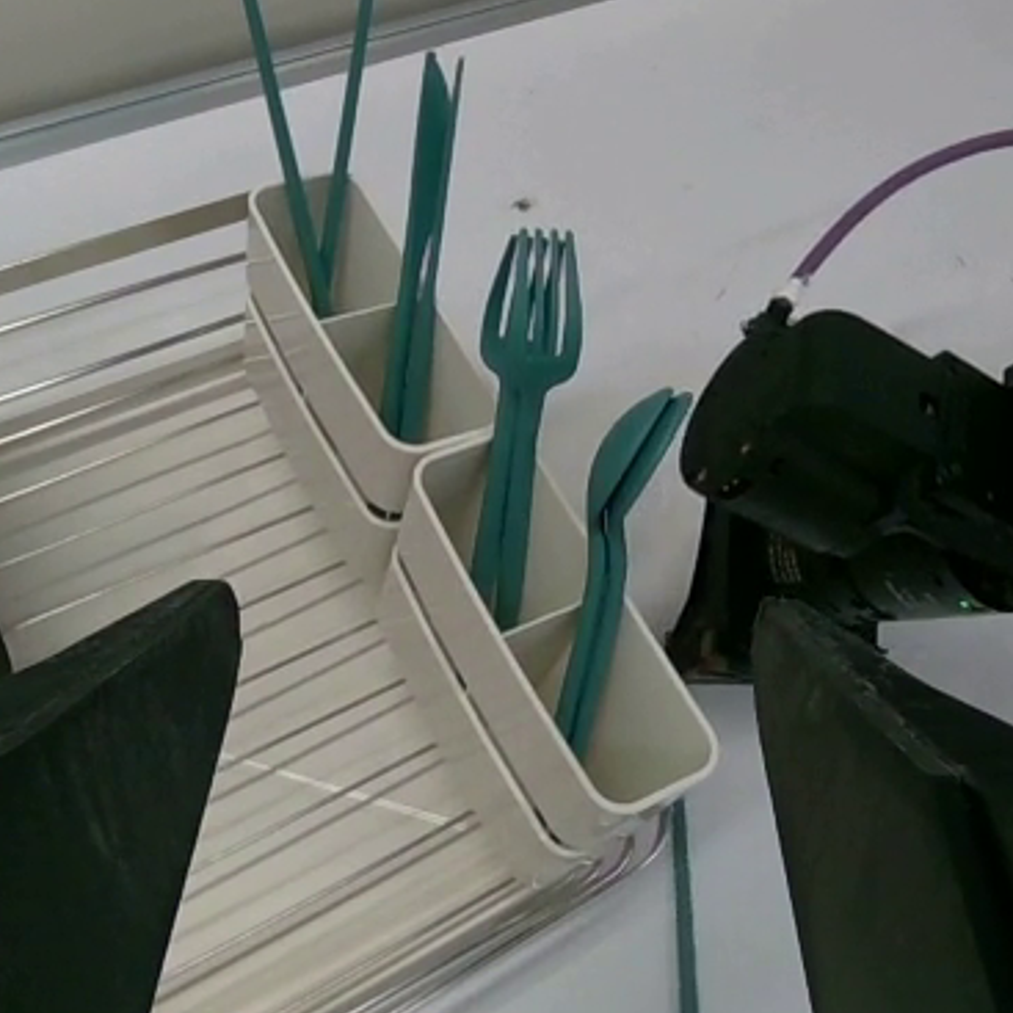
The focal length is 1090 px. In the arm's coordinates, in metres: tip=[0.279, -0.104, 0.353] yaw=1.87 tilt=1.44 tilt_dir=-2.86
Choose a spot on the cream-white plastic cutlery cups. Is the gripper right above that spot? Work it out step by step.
Cream-white plastic cutlery cups: pixel (625, 771)
Going straight down, the gripper lands at: (403, 975)
Error right in the image: about 0.063 m
Error up in the image: about 0.043 m
Image right, in the arm's axes = (cos(yaw), sin(yaw)) = (cos(1.87), sin(1.87)) = (-0.295, 0.956)
Image up, in the arm's axes = (-sin(yaw), cos(yaw)) = (-0.956, -0.295)
Move = error right * image right + error up * image up = 0.063 * (-0.295, 0.956) + 0.043 * (-0.956, -0.295) = (-0.060, 0.048) m
Goal = tip + move = (0.279, -0.104) + (-0.060, 0.048) = (0.219, -0.056) m
Length of the move = sqrt((-0.060)^2 + 0.048^2) = 0.077 m
Lined up (within 0.02 m)? 0.077 >= 0.02, so no
